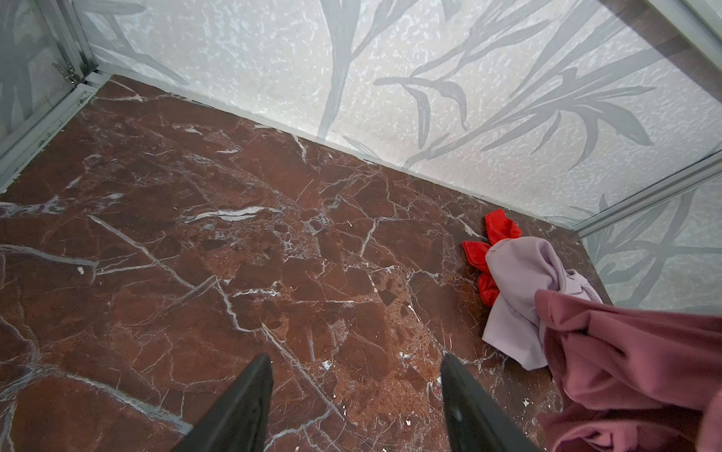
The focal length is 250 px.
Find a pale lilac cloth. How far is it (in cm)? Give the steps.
Pixel: (519, 281)
Opposite edges: (487, 342), (559, 259)
Apparent span = √((559 − 487)² + (342 − 259)²) = 110 px
Actual span ≈ 16.8 cm
Depth = focal length × actual span ÷ apparent span = 250 × 16.8 ÷ 110 = 38.2 cm
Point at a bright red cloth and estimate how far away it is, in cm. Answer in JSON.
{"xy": [501, 230], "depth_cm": 57.4}
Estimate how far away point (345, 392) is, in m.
0.306
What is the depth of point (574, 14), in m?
0.367
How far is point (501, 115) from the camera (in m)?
0.494
